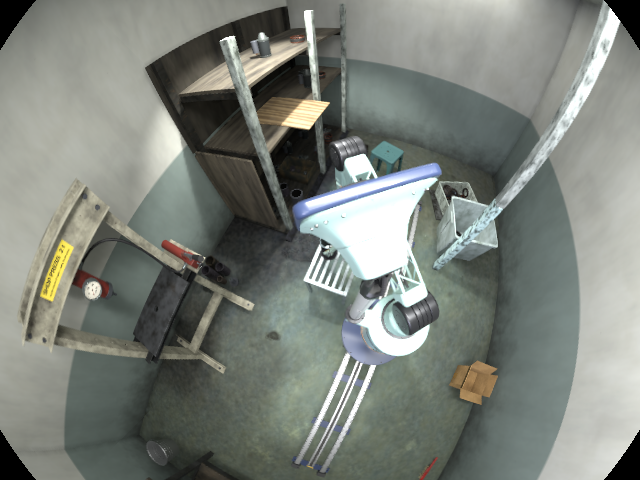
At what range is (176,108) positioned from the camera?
1.09 meters

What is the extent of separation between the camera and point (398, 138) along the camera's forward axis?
2687 millimetres

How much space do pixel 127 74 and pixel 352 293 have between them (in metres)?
2.30

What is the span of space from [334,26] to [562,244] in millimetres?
2895

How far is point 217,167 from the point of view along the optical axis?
1558mm

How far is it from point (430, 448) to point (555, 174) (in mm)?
2589

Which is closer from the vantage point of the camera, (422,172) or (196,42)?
(422,172)

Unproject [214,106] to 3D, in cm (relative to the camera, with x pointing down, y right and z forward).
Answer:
(-107.7, -85.1, 144.7)

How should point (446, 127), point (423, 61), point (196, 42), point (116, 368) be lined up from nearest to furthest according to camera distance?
point (196, 42), point (116, 368), point (423, 61), point (446, 127)

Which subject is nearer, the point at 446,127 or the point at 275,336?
the point at 275,336

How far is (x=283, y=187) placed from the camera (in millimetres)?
2317

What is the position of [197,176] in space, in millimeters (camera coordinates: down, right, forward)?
(-525, -1012, 1612)

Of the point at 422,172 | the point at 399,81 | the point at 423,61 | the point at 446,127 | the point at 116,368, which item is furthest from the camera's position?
the point at 446,127

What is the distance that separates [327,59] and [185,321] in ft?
10.62

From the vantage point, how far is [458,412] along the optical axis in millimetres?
1286

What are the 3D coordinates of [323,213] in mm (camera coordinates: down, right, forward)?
(-34, 4, 284)

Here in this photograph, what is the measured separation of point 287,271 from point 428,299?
146.6cm

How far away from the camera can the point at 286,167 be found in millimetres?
2490

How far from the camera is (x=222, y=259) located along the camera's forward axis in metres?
2.10

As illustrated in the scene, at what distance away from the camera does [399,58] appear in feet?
5.63

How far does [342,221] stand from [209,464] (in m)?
2.28

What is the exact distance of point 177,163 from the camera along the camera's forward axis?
1.36m

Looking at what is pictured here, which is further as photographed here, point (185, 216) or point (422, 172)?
point (185, 216)
